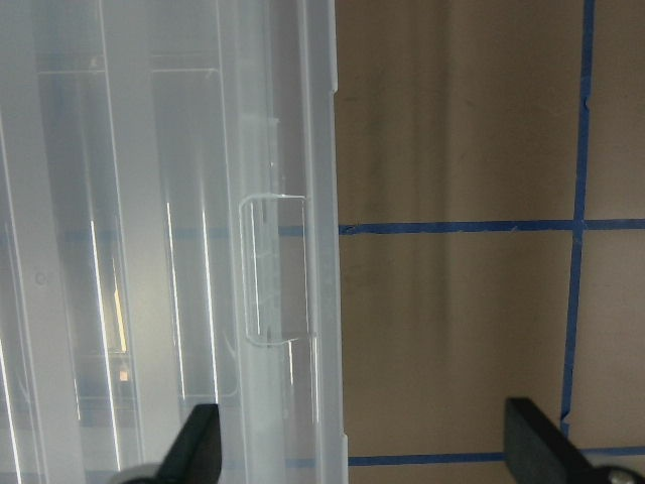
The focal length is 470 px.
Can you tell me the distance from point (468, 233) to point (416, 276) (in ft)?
0.210

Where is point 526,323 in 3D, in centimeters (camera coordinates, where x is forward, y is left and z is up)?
(46.4, -20.0, -8.0)

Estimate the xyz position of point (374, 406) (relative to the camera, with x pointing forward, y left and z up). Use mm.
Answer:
(475, -50, -167)

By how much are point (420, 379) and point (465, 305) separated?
8.8cm

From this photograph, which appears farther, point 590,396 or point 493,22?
point 590,396

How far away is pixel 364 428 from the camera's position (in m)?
0.478

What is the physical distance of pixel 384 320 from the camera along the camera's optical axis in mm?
461

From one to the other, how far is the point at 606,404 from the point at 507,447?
1.381 feet

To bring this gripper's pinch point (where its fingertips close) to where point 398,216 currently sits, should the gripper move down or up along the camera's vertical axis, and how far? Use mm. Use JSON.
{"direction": "up", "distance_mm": 82}

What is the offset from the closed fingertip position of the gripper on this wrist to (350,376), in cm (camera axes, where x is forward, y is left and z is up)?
(30.9, -1.4, -7.7)

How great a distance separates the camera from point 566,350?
18.47 inches

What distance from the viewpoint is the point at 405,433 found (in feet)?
1.574

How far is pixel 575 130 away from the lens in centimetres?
43.6

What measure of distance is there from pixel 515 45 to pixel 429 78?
0.082m

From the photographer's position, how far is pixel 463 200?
444 mm

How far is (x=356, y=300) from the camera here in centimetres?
45.8

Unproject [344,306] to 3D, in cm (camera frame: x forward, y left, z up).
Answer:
(45.8, -1.9, -6.3)

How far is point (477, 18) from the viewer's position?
41.9 cm

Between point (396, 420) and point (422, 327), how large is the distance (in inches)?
4.01

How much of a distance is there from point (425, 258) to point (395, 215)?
5.2 cm

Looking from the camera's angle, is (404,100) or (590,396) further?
(590,396)

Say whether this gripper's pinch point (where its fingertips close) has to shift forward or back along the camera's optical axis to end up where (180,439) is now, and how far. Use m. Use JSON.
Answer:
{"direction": "back", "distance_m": 0.038}

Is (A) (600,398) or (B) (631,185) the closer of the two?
(B) (631,185)

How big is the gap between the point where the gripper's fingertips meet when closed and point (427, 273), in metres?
0.309

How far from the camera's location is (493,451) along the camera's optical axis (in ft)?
1.591
